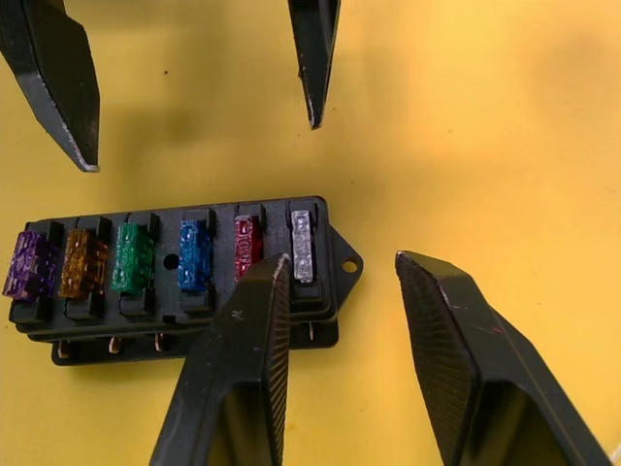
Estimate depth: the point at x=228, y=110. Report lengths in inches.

6.6 inches.

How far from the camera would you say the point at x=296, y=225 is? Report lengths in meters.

It's 0.115 meters away.

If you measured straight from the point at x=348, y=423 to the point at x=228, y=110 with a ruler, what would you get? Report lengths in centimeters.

13.3 centimeters or so.

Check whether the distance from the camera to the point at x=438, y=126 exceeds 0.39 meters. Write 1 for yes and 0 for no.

0

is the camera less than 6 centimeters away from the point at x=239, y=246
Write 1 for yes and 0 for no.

0

